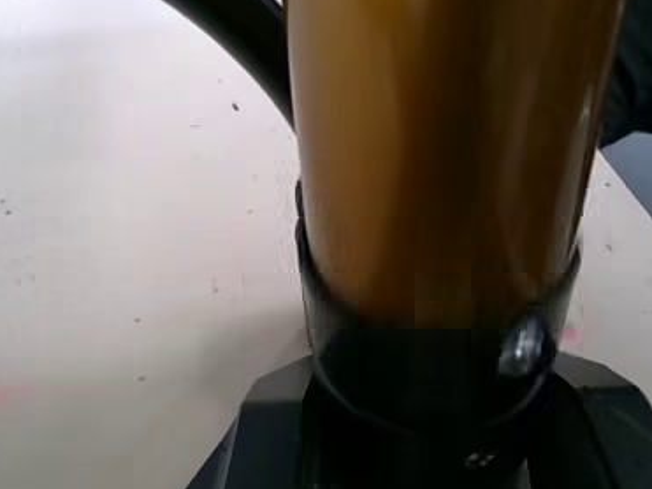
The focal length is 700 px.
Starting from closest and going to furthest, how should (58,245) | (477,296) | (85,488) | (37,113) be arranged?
(477,296) → (85,488) → (58,245) → (37,113)

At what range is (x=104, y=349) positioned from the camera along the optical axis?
106 mm

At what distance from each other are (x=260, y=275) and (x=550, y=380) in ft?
0.179

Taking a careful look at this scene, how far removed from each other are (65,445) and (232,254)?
4.2 cm

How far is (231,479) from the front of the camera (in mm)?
64

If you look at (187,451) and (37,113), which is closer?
(187,451)

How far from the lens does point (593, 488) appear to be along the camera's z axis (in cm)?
6.4

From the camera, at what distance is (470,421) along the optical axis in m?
0.070

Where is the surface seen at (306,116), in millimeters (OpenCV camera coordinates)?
(-2, -11, 62)

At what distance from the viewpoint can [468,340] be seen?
0.065 m

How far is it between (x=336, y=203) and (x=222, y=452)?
0.029 meters

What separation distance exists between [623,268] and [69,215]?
3.93 inches

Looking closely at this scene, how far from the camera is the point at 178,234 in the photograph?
0.407ft

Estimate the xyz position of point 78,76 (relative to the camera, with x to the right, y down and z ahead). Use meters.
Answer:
(-0.056, -0.038, 0.162)

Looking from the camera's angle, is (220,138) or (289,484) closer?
(289,484)

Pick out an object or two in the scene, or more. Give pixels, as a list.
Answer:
- gold tube (438, 74)

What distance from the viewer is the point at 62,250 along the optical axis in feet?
0.401

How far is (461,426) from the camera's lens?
0.231 feet
